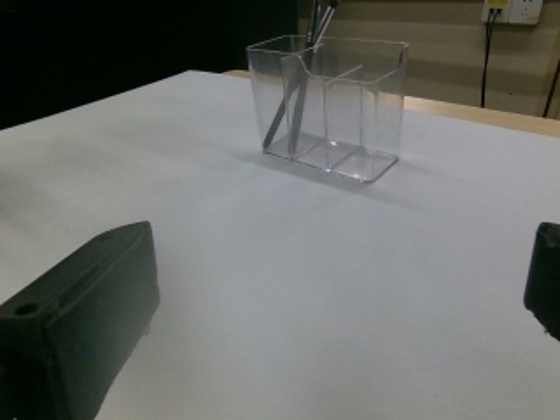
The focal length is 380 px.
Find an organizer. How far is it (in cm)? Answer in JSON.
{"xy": [331, 105], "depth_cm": 29.9}
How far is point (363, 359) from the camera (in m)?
0.18
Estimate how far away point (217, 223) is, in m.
0.29
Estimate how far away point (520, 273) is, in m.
0.22
